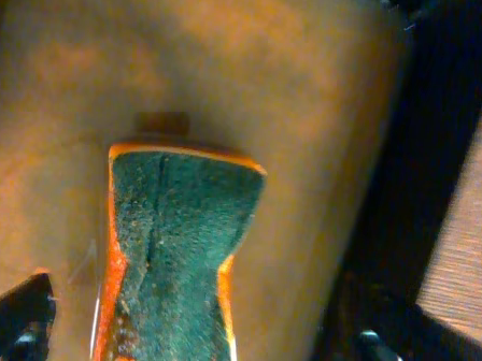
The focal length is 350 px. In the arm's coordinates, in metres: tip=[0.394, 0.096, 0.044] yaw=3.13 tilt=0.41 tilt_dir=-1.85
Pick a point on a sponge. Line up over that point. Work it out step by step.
Sponge: at (183, 190)
Spot straight below the gripper: (188, 261)
Error right in the image ≈ -0.002 m
Error up in the image ≈ 0.025 m
Image right, in the arm's axes = (cos(yaw), sin(yaw)) = (cos(3.13), sin(3.13)) = (-1.000, 0.012)
Image up, in the arm's axes = (-sin(yaw), cos(yaw)) = (-0.012, -1.000)
Move = error right · image right + error up · image up = -0.002 · (-1.000, 0.012) + 0.025 · (-0.012, -1.000) = (0.002, -0.025) m
New position = tip + move = (0.394, 0.096) + (0.002, -0.025) = (0.396, 0.071) m
Distance to move = √(0.002² + (-0.025)²) = 0.025 m
Lined up before moving (within 0.02 m)? 0.025 ≥ 0.02, so no
